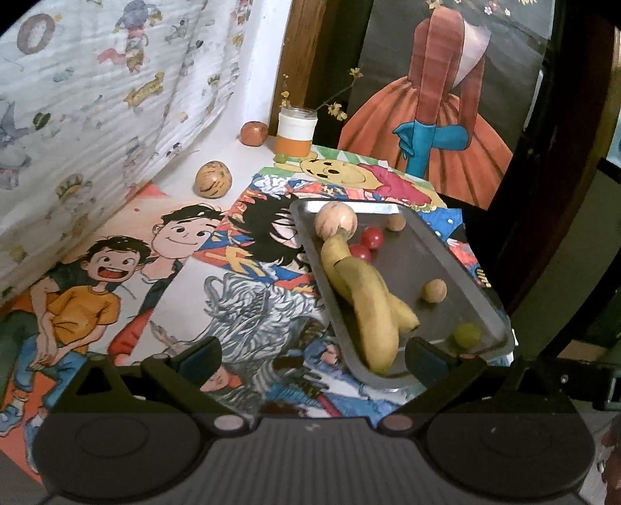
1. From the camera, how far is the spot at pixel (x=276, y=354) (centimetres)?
~22cm
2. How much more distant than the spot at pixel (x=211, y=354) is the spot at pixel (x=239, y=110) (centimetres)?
~48cm
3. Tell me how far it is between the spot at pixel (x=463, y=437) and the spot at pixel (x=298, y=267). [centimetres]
~27cm
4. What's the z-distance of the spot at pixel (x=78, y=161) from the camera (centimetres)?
~18cm
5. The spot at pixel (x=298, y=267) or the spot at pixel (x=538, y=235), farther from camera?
the spot at pixel (x=538, y=235)
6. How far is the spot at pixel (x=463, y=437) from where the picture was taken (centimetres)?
~5cm
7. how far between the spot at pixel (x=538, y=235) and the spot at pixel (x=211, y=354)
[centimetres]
~105cm
